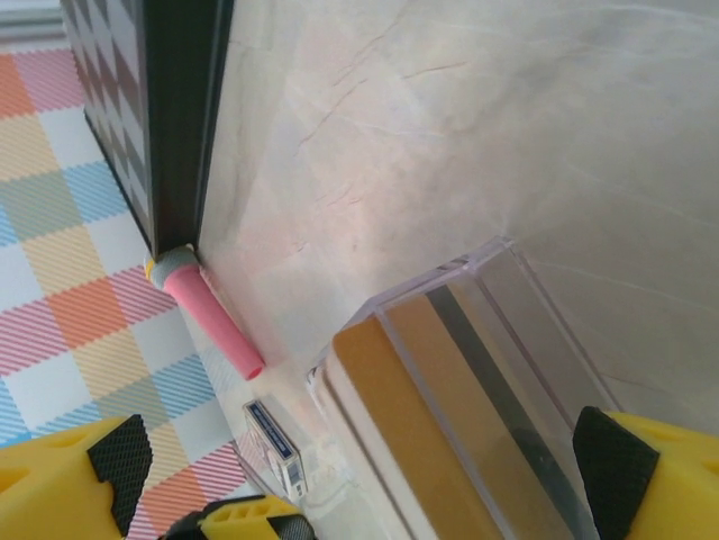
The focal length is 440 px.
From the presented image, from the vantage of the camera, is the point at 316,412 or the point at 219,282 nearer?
the point at 316,412

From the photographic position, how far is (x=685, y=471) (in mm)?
65

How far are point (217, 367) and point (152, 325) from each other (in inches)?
7.81

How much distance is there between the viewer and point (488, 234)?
136 millimetres

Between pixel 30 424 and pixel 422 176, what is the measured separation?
2.454 feet

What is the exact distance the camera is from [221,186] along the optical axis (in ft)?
1.044

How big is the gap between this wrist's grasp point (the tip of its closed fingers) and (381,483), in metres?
0.018

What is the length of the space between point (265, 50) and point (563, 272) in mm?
163

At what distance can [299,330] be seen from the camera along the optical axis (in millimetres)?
300

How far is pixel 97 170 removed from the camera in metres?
0.698

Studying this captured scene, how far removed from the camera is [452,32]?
0.120 meters

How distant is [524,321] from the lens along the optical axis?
0.126m

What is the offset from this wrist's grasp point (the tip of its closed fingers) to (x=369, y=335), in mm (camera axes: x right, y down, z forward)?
(2, -20, 11)

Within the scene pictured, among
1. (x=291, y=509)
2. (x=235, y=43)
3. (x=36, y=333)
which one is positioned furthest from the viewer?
(x=36, y=333)

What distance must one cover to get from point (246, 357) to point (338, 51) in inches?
11.73

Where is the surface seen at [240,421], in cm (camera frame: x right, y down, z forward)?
(-16.0, 21.1, 62.1)

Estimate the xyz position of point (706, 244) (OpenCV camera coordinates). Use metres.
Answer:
(0.073, -0.006, 0.091)

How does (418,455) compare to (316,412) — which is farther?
(316,412)

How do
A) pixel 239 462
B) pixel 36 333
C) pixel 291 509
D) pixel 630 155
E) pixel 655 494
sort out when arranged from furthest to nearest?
pixel 239 462 > pixel 36 333 > pixel 291 509 > pixel 630 155 > pixel 655 494

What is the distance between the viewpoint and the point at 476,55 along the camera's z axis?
117 millimetres

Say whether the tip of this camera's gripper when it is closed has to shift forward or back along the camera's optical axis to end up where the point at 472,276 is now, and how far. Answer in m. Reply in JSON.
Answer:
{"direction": "forward", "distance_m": 0.033}

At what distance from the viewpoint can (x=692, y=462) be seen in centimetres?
6.8

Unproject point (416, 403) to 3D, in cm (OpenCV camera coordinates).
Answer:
(1.4, 3.0, 10.0)

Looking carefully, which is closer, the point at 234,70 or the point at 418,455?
the point at 418,455

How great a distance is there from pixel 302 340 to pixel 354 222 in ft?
0.436

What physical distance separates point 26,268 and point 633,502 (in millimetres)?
784

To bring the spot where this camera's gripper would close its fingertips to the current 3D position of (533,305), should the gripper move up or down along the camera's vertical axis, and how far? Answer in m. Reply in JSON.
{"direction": "up", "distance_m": 0.025}
